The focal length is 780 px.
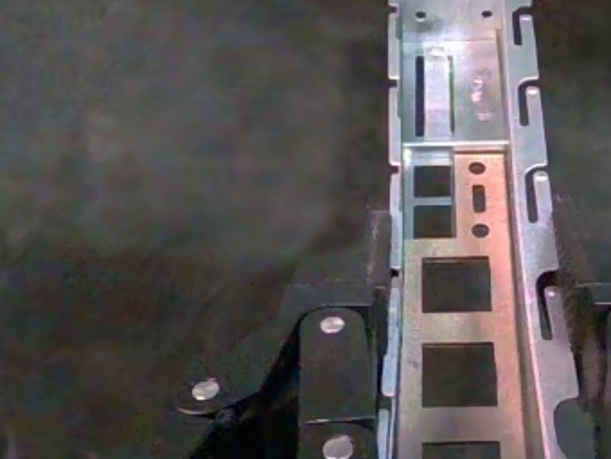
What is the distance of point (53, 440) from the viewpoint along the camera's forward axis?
0.561 ft

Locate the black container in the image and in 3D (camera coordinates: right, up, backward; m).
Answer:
(20, 137), at (-0.067, 0.022, -0.198)

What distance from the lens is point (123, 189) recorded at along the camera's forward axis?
20.1cm

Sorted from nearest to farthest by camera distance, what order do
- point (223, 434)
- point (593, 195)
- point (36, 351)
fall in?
point (223, 434)
point (36, 351)
point (593, 195)

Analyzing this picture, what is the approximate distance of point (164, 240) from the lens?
19.9 cm

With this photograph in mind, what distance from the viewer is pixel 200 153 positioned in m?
0.214

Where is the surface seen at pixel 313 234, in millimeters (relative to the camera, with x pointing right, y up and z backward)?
(3, -1, -214)

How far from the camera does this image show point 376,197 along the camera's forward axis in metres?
0.228

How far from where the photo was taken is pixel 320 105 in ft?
0.775

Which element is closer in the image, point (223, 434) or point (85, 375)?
point (223, 434)

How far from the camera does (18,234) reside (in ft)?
0.612

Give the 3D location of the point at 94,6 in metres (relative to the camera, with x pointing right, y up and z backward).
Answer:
(-0.056, 0.061, -0.223)

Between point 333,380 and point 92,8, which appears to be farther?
point 92,8

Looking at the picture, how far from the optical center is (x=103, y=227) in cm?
19.4

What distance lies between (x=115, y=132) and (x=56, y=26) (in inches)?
1.34

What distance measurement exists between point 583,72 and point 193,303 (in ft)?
0.603

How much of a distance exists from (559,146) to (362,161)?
0.081 metres

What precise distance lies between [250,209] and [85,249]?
43 mm
